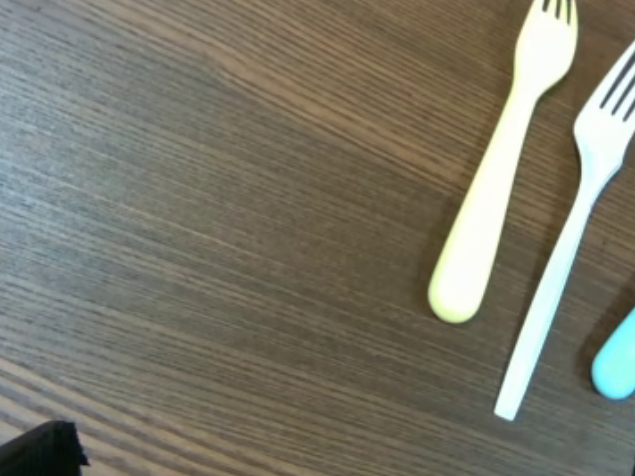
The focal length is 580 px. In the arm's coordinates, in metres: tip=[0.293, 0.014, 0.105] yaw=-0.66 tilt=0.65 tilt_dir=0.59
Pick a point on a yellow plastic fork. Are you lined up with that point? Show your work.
Yellow plastic fork: pixel (548, 36)
Where the gripper would land if it went straight down: (283, 386)
Offset right in the picture ≈ 0.108 m
Offset up in the picture ≈ 0.145 m
Picture right, in the arm's axes = (cos(yaw), sin(yaw)) = (cos(-0.66), sin(-0.66)) = (0.790, -0.613)
Picture up, in the arm's axes = (-sin(yaw), cos(yaw)) = (0.613, 0.790)
Move = offset right × picture right + offset up × picture up = 0.108 × (0.790, -0.613) + 0.145 × (0.613, 0.790) = (0.174, 0.048) m
Target = tip + move = (0.293, 0.014) + (0.174, 0.048) = (0.467, 0.062) m
Length of the move = √(0.174² + 0.048²) = 0.180 m
Lined up (within 0.02 m)? 0.180 ≥ 0.02, so no
